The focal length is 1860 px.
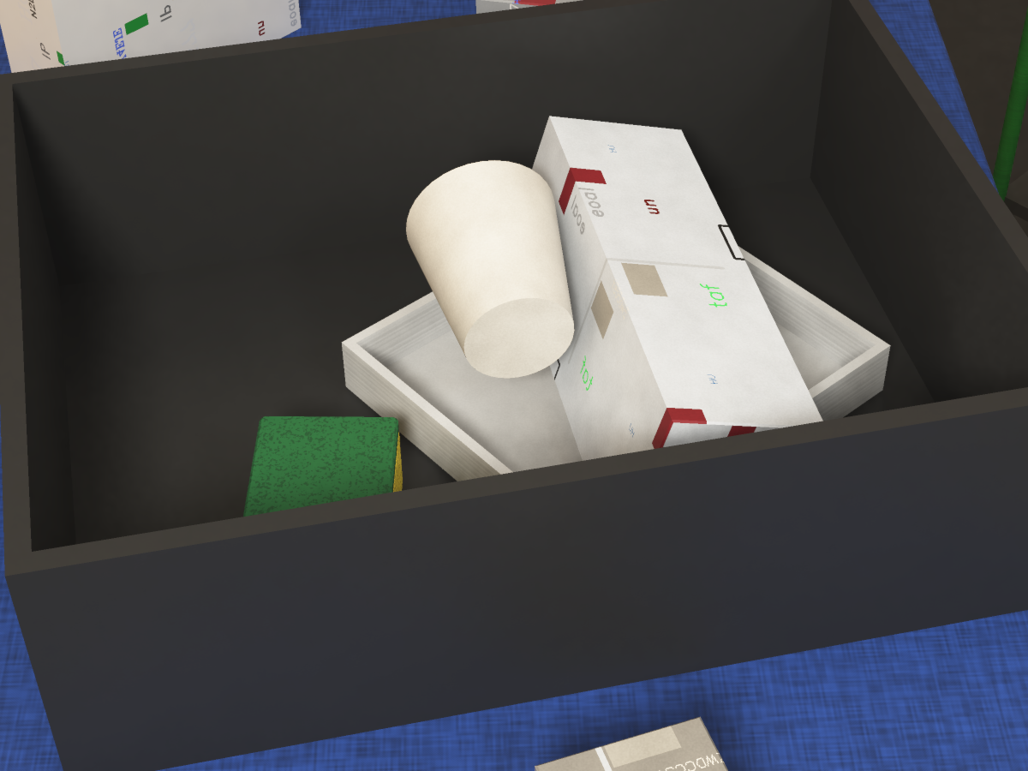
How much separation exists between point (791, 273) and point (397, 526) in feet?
1.10

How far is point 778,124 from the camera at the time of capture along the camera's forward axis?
931mm

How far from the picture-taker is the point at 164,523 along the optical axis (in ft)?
2.59

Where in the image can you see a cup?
(495,265)

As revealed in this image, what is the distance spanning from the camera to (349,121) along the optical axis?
34.41 inches

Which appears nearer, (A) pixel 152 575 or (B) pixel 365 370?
(A) pixel 152 575

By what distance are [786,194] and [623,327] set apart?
0.23 m

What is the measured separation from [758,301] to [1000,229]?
0.336ft

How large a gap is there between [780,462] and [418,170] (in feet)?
1.02

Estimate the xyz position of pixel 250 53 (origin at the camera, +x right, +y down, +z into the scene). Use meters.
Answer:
(-0.119, -0.149, 0.838)

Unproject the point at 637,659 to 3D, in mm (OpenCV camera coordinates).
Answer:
(48, 106, 719)

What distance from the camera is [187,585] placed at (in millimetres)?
636

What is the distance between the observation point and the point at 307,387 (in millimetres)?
848

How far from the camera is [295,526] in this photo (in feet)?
2.06

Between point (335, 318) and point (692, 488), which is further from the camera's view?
point (335, 318)

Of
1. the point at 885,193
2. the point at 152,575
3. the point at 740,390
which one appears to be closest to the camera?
the point at 152,575

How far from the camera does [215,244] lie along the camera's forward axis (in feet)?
2.97

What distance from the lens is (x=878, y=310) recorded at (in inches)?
34.78
